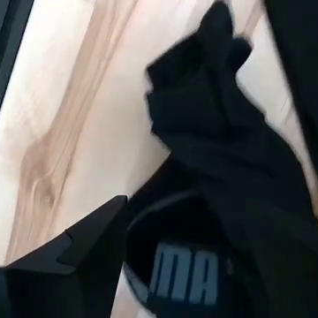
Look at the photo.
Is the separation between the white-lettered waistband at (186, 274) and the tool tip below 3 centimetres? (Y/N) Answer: N.
